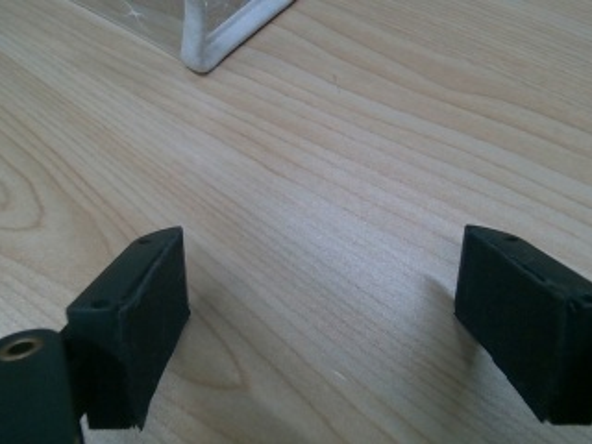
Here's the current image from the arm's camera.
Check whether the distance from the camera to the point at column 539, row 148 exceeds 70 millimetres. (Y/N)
Y

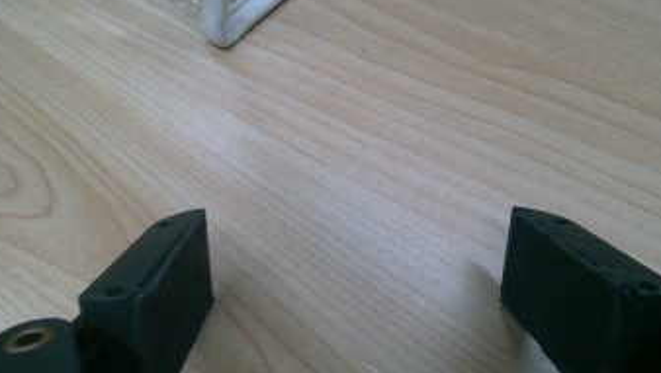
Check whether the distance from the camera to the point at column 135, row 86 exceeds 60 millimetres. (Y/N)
Y

